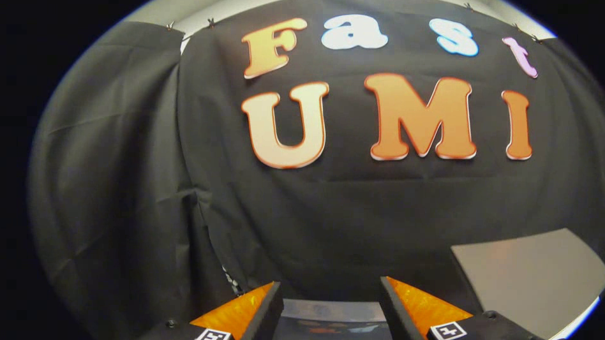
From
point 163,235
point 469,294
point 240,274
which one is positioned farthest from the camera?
point 240,274

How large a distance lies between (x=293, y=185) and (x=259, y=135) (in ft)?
0.795

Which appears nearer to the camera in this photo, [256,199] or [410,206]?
[410,206]

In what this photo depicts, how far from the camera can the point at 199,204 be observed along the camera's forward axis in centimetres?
72.3

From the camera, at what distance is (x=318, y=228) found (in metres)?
0.689

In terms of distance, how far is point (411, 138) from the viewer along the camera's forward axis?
56.7cm

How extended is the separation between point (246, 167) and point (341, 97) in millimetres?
439

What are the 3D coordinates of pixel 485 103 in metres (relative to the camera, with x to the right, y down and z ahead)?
(0.604, -0.303, 0.452)

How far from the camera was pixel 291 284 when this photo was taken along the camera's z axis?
2.471 ft

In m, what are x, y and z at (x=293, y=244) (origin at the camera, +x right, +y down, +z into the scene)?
(-0.040, 0.319, 0.726)

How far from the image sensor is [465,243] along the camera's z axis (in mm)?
517

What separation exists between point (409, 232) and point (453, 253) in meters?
0.275

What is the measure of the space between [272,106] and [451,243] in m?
0.853

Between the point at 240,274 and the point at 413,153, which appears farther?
the point at 240,274

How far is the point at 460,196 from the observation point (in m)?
0.526

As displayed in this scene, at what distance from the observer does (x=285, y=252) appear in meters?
0.738

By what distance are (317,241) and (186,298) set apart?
23.63 inches

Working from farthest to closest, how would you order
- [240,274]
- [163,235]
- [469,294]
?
[240,274] > [163,235] > [469,294]

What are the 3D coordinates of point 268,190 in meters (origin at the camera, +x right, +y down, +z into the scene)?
(-0.125, 0.083, 0.742)

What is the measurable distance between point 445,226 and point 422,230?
0.088 m

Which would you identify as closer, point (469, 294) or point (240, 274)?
point (469, 294)

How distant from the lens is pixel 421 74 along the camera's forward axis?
0.521m

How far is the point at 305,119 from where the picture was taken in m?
0.665
